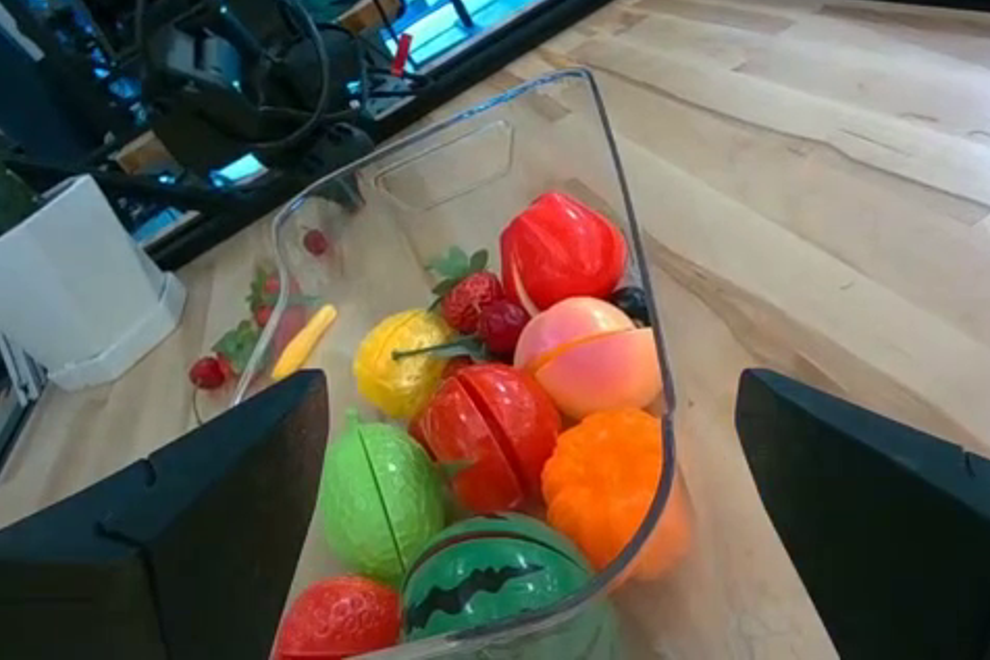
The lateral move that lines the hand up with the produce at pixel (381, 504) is 1.9 in left.
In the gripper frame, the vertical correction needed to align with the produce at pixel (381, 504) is 3.9 in down.
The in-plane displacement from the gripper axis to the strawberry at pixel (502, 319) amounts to 0.2 in left and 2.4 in down.
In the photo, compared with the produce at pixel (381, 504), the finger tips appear higher.
